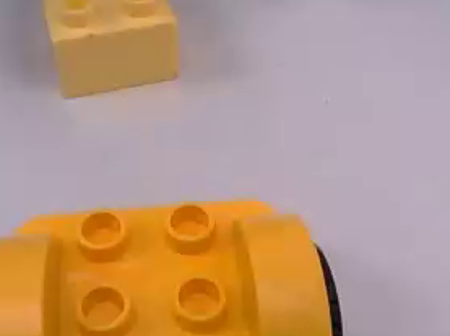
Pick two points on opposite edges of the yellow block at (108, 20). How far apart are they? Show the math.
Actual size ≈ 3.3 cm
Edges: (49, 32), (171, 9)
Apparent size = √((171 − 49)² + (32 − 9)²) = 124 px
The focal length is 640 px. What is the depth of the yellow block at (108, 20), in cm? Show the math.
Depth = focal length × actual size ÷ apparent size = 640 × 3.3 ÷ 124 = 17.0 cm
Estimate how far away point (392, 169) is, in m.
0.165
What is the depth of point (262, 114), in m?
0.178
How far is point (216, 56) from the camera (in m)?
0.194
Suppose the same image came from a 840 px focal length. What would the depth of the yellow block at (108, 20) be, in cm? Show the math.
Depth = focal length × actual size ÷ apparent size = 840 × 3.3 ÷ 124 = 22.4 cm
